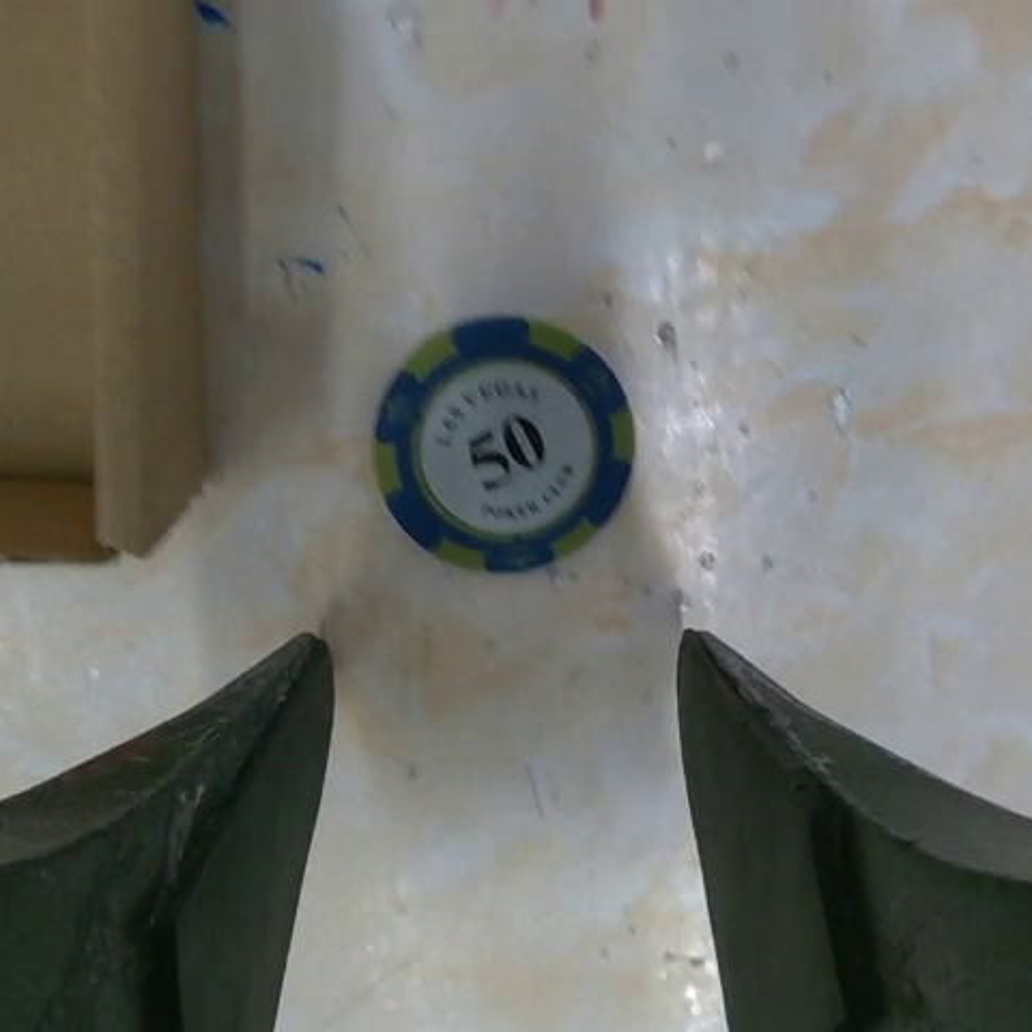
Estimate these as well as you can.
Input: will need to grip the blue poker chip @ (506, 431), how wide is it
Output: About 40 mm.
